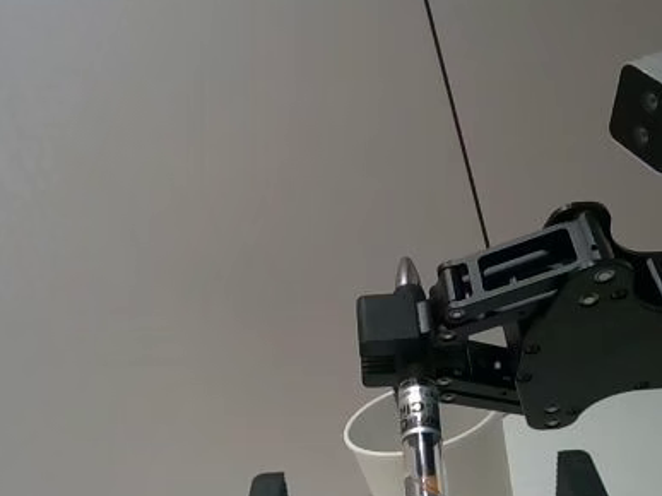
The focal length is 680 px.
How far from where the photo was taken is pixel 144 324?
42.2cm

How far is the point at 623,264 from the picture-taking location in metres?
0.178

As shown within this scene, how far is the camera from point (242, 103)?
1.470 feet

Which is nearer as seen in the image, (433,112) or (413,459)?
(413,459)

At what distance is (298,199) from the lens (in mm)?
467

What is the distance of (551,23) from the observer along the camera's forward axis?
583 mm

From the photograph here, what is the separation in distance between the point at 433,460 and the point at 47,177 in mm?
294

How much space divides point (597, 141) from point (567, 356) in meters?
0.470

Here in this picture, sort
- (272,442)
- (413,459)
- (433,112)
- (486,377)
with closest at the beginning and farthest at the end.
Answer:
(413,459) → (486,377) → (272,442) → (433,112)

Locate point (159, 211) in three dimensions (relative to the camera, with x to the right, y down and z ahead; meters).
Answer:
(-0.104, -0.022, 0.425)

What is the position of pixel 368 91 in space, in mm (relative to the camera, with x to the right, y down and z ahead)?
(28, -113, 491)

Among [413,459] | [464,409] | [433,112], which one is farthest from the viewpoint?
[433,112]

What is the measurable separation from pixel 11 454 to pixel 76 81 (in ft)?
0.701

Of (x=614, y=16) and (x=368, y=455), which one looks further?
(x=614, y=16)

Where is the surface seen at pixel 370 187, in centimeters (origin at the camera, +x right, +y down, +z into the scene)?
(3.0, -4.4, 49.3)

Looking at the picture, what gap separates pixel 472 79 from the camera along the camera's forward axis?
0.536 meters

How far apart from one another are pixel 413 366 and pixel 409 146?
31.5 cm

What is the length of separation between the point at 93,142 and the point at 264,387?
0.189 m

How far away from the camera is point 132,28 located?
0.417 meters

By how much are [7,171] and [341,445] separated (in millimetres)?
281

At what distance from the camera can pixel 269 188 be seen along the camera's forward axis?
0.458 metres

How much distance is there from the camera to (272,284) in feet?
1.510

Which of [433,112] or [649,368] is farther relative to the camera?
[433,112]
